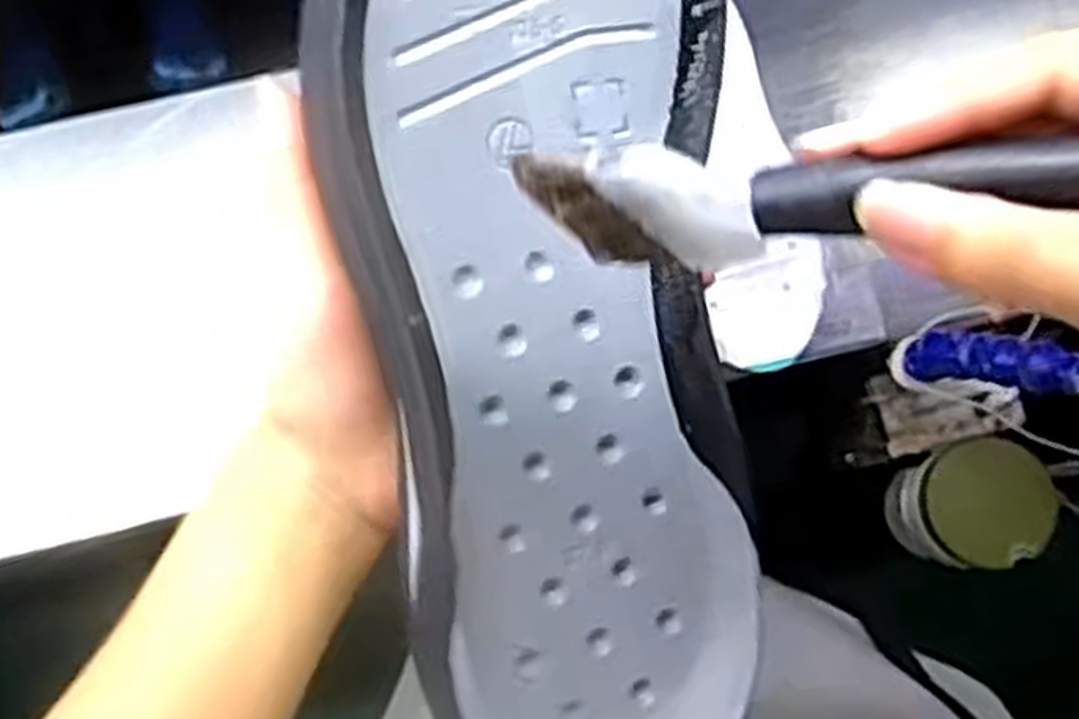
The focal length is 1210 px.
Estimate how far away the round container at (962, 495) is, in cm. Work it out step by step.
Endpoints: (883, 503), (1063, 503)
Real span: about 10.9 cm
Span in the image = 1063 - 883 = 180 px
Depth = focal length * real span / span in the image = 1210 * 10.9 / 180 = 73.3 cm
